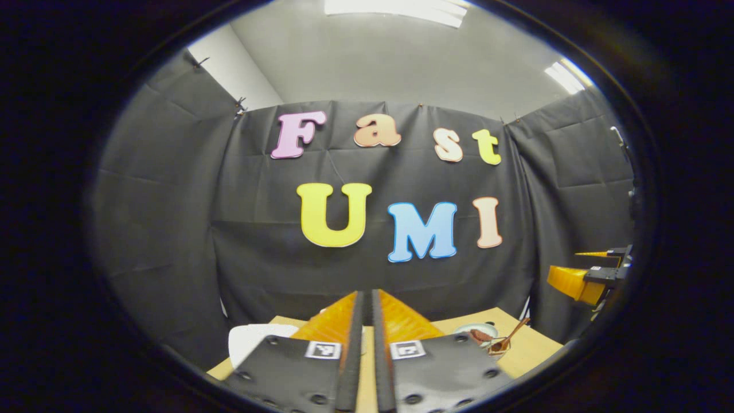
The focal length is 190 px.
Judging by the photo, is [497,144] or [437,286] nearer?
[437,286]

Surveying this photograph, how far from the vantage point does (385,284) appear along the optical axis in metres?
0.874

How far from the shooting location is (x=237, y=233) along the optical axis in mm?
819

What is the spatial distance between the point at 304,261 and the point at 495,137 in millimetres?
1581

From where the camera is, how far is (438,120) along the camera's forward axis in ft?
3.351

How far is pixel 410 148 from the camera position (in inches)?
38.30

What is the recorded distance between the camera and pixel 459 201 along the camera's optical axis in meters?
0.945

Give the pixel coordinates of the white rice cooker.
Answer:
(254, 339)

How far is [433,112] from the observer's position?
1.026 m

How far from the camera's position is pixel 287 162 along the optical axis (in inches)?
36.09

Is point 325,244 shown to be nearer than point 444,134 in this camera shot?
Yes

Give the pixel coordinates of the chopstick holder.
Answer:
(498, 347)

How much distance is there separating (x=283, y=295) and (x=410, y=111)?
1464 mm

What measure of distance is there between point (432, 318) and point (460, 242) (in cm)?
54.0

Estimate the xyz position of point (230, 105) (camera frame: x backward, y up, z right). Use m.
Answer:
(-0.798, 0.815, -0.950)

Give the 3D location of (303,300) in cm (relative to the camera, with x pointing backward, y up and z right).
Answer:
(-82.6, -56.1, -34.4)

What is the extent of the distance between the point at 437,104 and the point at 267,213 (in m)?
2.700

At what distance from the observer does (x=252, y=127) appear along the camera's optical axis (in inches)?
36.05
